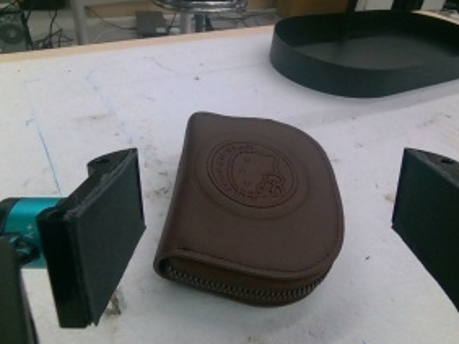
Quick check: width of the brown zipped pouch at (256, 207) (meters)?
0.082 meters
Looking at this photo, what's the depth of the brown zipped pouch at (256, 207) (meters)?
0.169 meters
